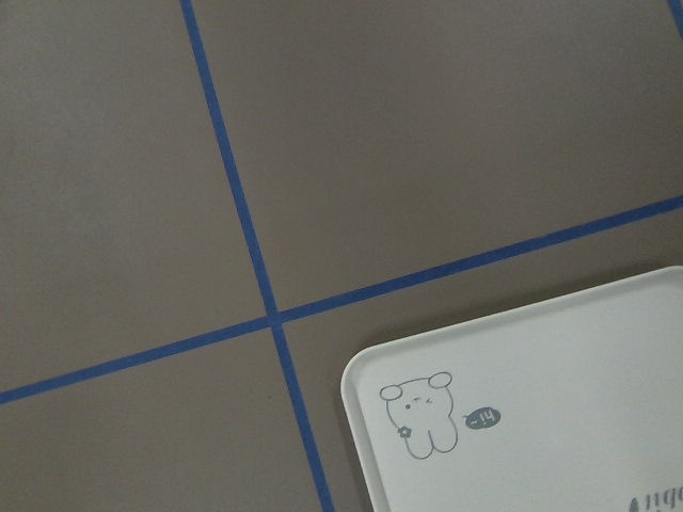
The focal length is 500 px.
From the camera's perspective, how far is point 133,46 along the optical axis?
456 millimetres

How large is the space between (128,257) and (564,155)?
38.4cm

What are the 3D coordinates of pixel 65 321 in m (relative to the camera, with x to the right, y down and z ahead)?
(-0.246, 0.056, 0.441)

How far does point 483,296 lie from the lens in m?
0.41

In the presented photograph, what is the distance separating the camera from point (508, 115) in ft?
1.37

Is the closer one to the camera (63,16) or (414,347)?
(414,347)

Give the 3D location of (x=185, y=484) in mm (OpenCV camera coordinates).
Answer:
(-133, 191, 420)

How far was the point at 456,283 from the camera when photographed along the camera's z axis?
16.21 inches

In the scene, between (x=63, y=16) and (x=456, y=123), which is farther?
(x=63, y=16)

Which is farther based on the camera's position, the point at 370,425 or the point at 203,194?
the point at 203,194

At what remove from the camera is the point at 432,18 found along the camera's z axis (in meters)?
0.43

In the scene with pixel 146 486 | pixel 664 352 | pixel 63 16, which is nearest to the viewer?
pixel 664 352

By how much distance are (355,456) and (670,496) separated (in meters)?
0.25

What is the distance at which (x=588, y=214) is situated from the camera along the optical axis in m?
0.41

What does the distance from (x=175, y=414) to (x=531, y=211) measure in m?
0.35

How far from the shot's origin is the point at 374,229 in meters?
0.42

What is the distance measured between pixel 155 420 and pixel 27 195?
0.777 ft

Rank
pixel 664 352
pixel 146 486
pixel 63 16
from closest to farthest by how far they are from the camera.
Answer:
pixel 664 352, pixel 146 486, pixel 63 16

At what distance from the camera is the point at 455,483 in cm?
39.8

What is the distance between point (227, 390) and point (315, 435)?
8.3cm

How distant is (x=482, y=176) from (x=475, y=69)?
93 mm

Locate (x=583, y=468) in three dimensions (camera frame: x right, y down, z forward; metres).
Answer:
(0.190, 0.165, 0.389)

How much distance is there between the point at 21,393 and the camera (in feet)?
1.44
